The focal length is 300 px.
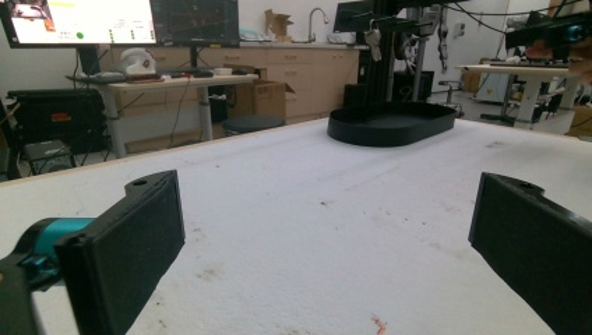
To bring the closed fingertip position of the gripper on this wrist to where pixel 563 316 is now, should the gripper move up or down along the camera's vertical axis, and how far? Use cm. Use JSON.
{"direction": "down", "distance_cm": 2.4}

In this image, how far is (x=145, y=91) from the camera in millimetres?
1287

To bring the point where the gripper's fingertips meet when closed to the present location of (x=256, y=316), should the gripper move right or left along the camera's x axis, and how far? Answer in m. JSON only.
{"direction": "left", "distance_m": 0.031}

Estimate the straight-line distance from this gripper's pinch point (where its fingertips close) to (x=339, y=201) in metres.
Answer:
0.18

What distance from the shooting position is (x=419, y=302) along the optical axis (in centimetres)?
17.5

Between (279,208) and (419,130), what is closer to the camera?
(279,208)

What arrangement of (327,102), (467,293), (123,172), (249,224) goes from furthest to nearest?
(327,102) → (123,172) → (249,224) → (467,293)

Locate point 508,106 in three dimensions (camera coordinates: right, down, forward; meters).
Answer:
(2.497, -0.714, 3.530)

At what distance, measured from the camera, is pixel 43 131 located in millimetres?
2062

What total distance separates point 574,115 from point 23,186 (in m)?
3.27

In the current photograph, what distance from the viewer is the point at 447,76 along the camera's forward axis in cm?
398.8

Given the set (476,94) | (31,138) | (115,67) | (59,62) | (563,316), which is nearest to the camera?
(563,316)

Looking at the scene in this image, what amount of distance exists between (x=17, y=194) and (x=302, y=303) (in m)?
0.31

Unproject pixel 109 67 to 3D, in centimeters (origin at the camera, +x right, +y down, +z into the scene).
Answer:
(-101.8, -54.5, 164.1)

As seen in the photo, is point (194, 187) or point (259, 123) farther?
point (259, 123)

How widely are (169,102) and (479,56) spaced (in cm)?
369.0

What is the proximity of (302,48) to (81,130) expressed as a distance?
2.01 metres

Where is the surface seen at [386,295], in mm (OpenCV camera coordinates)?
(54, 76, 180)

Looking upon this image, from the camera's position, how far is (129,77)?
53.97 inches

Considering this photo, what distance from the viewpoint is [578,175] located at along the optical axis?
1.194 ft

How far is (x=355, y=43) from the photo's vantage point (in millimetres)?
3383

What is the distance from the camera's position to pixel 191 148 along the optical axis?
1.419 feet

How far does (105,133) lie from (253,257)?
2533 mm

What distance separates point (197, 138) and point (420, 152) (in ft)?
6.09

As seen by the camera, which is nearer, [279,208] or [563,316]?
[563,316]

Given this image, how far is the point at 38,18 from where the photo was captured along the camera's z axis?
1226 millimetres

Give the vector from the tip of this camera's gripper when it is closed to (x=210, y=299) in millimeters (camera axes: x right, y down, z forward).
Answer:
(-59, 69, 61)
